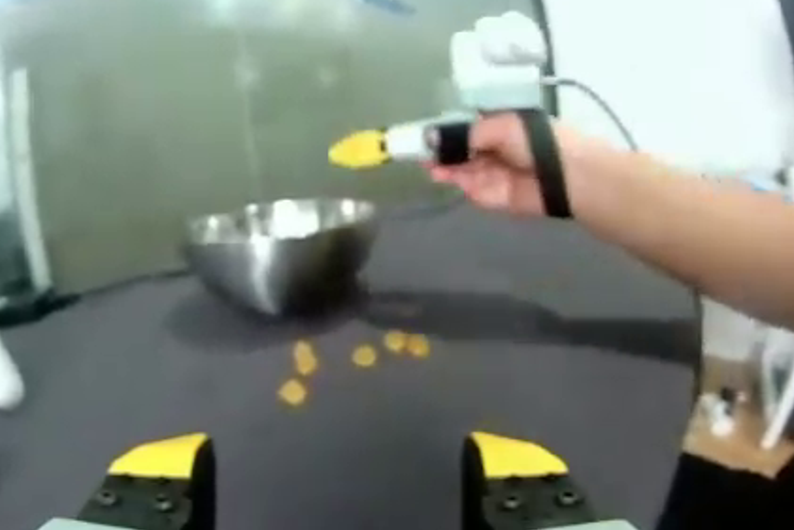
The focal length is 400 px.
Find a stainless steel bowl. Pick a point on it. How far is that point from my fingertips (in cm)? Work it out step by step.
Where the fingertips would meet: pixel (332, 403), depth ≈ 12.4 cm
Stainless steel bowl: pixel (283, 257), depth ≈ 30.3 cm
Forward = object depth − fingertip depth = 30.3 − 12.4 = 17.9 cm
Right of the fingertips ≈ -4.0 cm
Down from the fingertips ≈ -4.4 cm
Total distance = √(forward² + right² + down²) = √(17.9² + (-4.0)² + (-4.4)²) = 18.9 cm
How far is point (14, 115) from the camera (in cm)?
45.0
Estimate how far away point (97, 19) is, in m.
0.501
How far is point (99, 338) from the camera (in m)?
0.341
